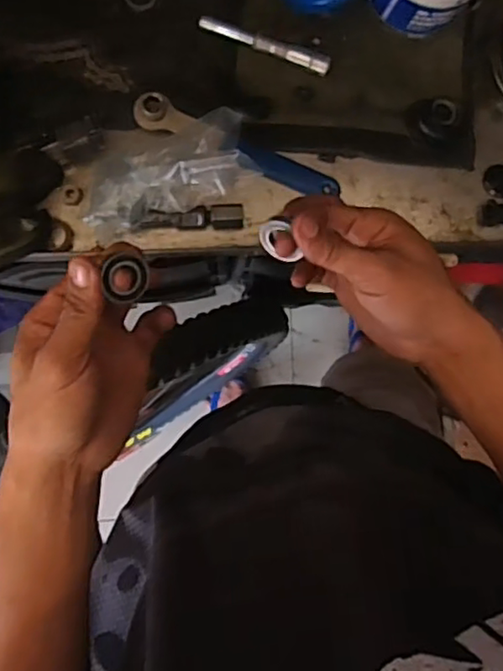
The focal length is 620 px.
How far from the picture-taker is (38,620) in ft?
1.237

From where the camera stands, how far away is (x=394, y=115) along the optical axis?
1.789 ft

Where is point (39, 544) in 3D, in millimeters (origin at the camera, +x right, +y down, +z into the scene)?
(-120, 116, 374)

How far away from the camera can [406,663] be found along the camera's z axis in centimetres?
24.1

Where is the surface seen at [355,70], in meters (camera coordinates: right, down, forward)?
(0.098, -0.248, 0.550)

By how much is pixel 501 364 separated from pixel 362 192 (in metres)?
0.238

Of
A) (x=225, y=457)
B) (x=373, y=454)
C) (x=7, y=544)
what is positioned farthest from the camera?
(x=225, y=457)

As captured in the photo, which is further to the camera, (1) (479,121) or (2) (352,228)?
(1) (479,121)

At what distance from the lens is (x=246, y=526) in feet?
1.303

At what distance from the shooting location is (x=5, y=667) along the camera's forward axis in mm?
371

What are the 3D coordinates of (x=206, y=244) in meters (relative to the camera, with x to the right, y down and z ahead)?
(-0.040, -0.083, 0.552)

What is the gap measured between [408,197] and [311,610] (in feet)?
1.253

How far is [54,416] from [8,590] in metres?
0.103

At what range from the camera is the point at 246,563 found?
0.350 metres

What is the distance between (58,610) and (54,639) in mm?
16

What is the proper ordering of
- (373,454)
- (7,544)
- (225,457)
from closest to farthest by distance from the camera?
(7,544) < (373,454) < (225,457)

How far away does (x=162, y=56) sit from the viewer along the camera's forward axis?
1.791 ft

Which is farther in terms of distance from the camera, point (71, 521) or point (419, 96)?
point (419, 96)

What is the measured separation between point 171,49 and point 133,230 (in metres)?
0.173

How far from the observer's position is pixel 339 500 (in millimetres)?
413

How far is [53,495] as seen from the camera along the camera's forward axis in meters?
0.373

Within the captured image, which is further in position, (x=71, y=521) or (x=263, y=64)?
(x=263, y=64)

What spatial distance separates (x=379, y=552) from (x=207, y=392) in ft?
3.194
